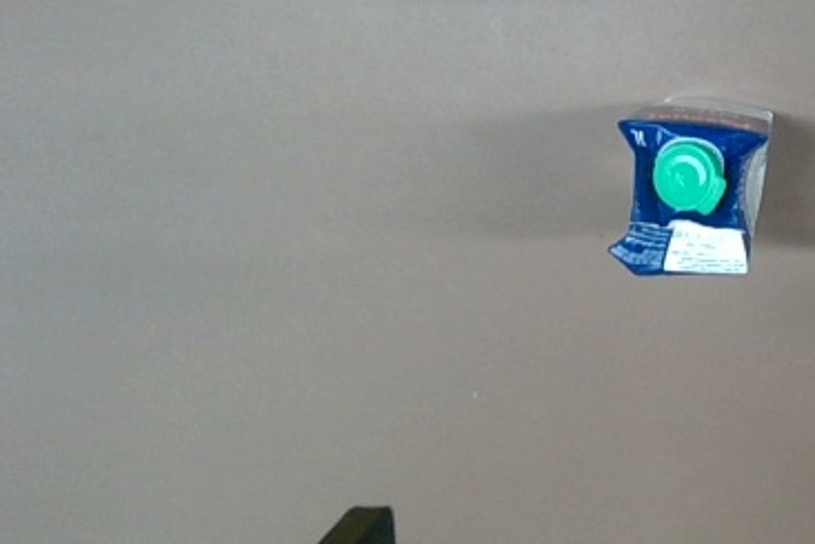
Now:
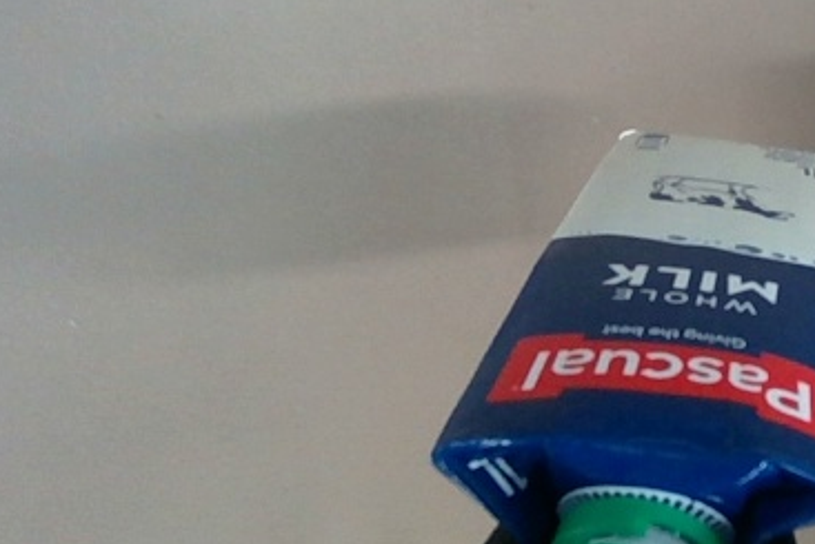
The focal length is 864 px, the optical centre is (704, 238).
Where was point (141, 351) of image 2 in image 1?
[518, 428]
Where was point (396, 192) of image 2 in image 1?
[767, 322]
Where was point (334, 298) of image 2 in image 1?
[690, 405]
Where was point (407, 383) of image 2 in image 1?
[728, 490]
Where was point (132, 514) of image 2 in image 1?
out of view
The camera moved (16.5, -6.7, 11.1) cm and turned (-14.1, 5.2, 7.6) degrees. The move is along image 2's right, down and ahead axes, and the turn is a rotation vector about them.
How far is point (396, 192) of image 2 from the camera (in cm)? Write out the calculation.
In image 1: (767, 322)
Lens distortion: small
With the camera's turn undone = (767, 322) rotated by (14.1, -5.2, -7.6) degrees = (685, 105)
Shift in x = 685 - 396 = 289 px
Pixels from centre = 685 - 704 = -19 px
Depth = (focal length * move right - pixels from centre * move ahead) / shift = (864 * 16.5 - (-19) * 11.1) / 289 = (14256 - (-210.9)) / 289 = 14466.9 / 289 = 50.1 cm
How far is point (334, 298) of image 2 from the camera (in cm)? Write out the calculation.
In image 1: (690, 405)
Lens distortion: small
With the camera's turn undone = (690, 405) rotated by (14.1, -5.2, -7.6) degrees = (620, 197)
Shift in x = 620 - 334 = 286 px
Pixels from centre = 620 - 704 = -84 px
Depth = (focal length * move right - pixels from centre * move ahead) / shift = (864 * 16.5 - (-84) * 11.1) / 286 = (14256 - (-932.4)) / 286 = 15188.4 / 286 = 53.1 cm
